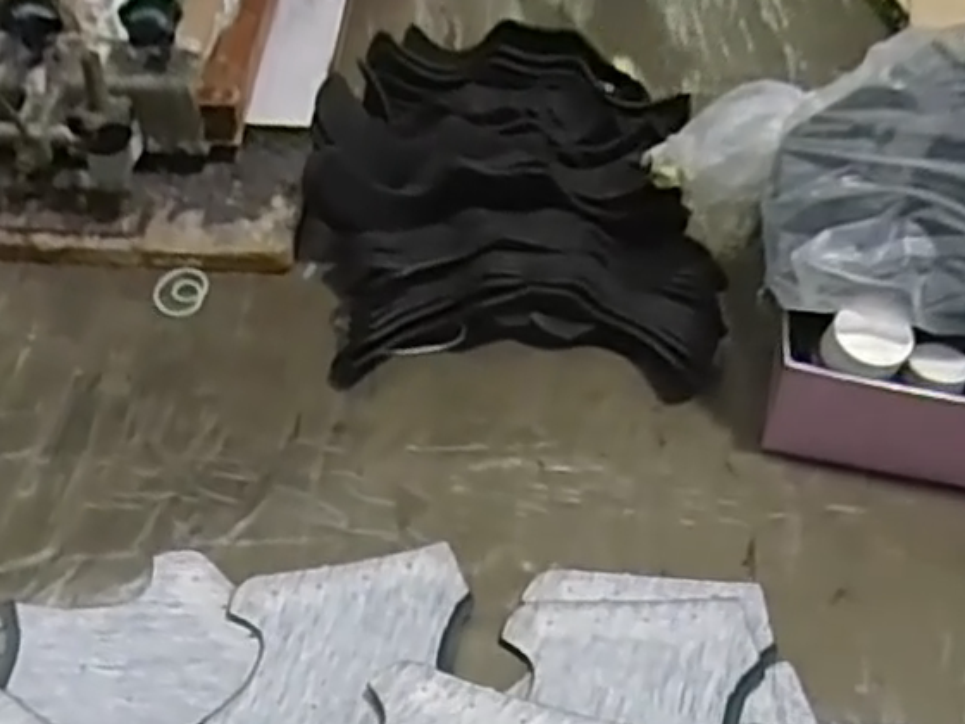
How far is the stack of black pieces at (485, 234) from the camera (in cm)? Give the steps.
Endpoints: (296, 252), (712, 255)
Actual span: about 25.2 cm
Span in the image = sqrt((712 - 296)^2 + (255 - 252)^2) = 416 px
Focal length: about 1100 px
Depth = focal length * actual span / span in the image = 1100 * 25.2 / 416 = 66.6 cm
